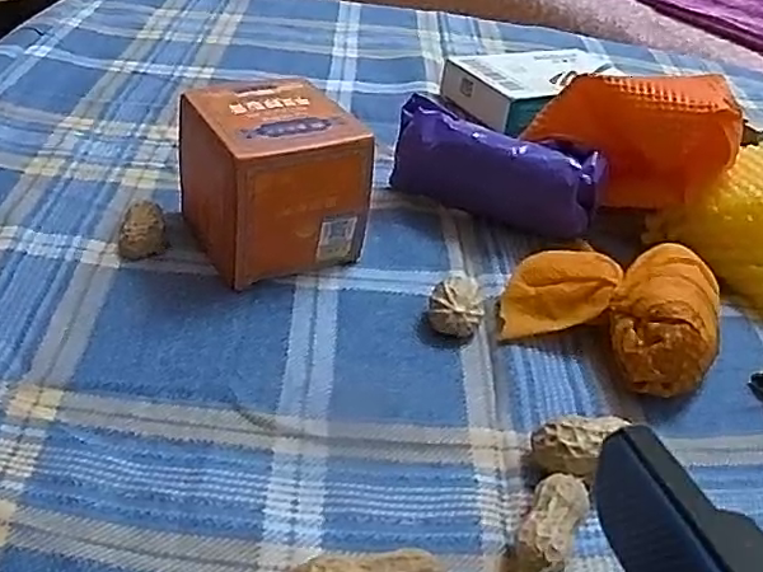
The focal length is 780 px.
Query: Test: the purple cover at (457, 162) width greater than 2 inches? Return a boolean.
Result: false
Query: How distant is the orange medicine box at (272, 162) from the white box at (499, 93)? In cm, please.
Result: About 14.9 centimeters apart.
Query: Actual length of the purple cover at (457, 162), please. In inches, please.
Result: Maybe 2.8 inches.
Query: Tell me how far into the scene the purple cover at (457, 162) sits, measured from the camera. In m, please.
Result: It's about 0.258 meters away.
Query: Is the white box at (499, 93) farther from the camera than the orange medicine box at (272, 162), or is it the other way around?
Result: The white box lies farther out.
